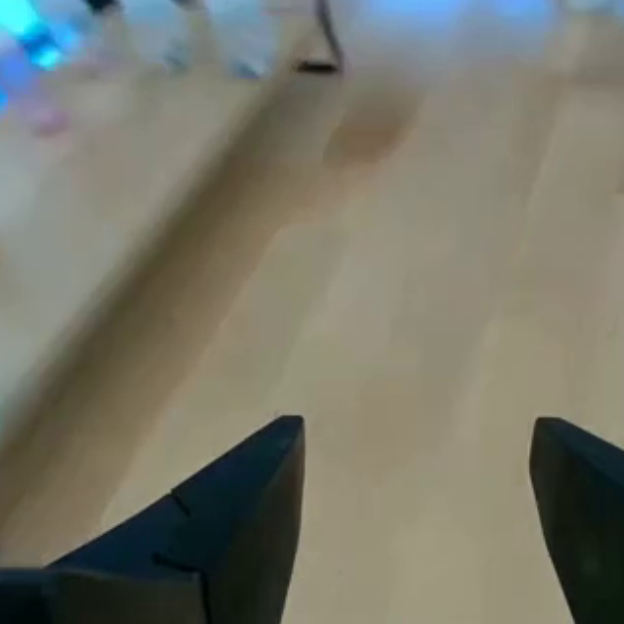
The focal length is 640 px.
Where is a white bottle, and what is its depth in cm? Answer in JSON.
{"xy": [154, 16], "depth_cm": 40.9}
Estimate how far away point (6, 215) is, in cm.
37.2
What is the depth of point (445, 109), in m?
0.435
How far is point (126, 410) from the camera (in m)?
0.328
